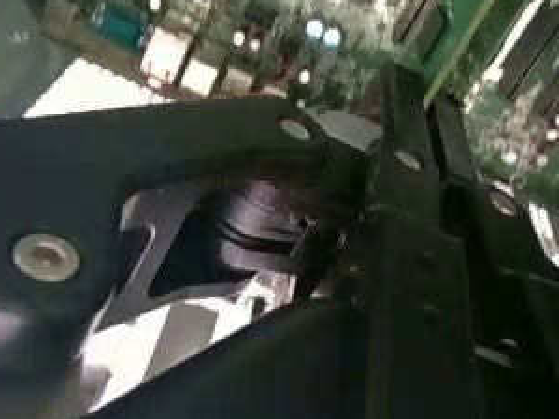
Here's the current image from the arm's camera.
> How far is the spot at pixel (208, 328) located from the spot at pixel (419, 270), in centimeters?
The distance separating the spot at pixel (208, 328) and the spot at pixel (419, 270) is roughly 36.8 cm.
> How far off is the spot at pixel (367, 326) from whoever took this picture, in centimeters?
The camera is separated from the spot at pixel (367, 326) by 8.1 cm.
> For the spot at pixel (45, 176) and the spot at pixel (208, 328), which is farther from the camera?
Between the spot at pixel (45, 176) and the spot at pixel (208, 328), the one lying at greater depth is the spot at pixel (208, 328).
